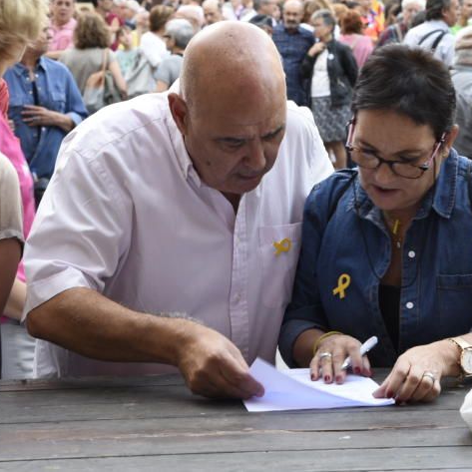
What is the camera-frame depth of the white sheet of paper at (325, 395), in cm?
267.0
